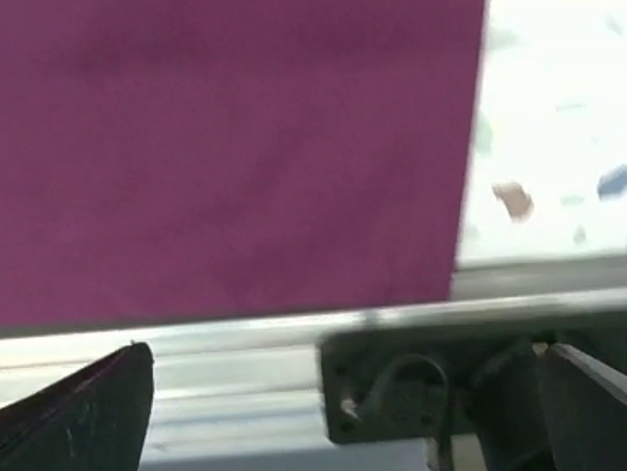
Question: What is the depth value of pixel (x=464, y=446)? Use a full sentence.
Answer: Looking through the camera, pixel (x=464, y=446) is about 0.305m away.

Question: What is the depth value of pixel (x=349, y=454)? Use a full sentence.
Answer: Looking through the camera, pixel (x=349, y=454) is about 0.351m away.

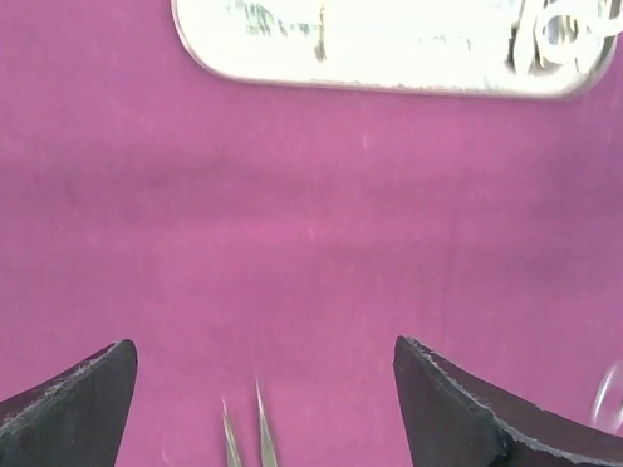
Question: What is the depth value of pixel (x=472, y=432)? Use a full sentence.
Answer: Looking through the camera, pixel (x=472, y=432) is about 0.087m away.

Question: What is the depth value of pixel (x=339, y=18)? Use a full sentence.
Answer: Looking through the camera, pixel (x=339, y=18) is about 0.268m away.

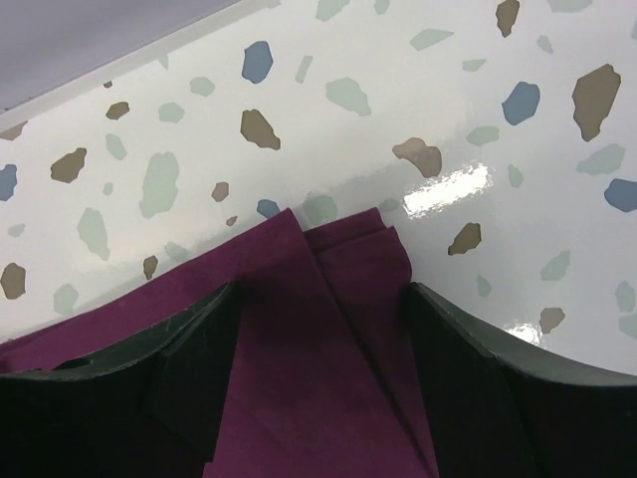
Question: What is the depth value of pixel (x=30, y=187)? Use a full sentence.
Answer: Looking through the camera, pixel (x=30, y=187) is about 0.163m away.

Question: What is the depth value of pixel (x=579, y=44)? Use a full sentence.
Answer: Looking through the camera, pixel (x=579, y=44) is about 0.140m away.

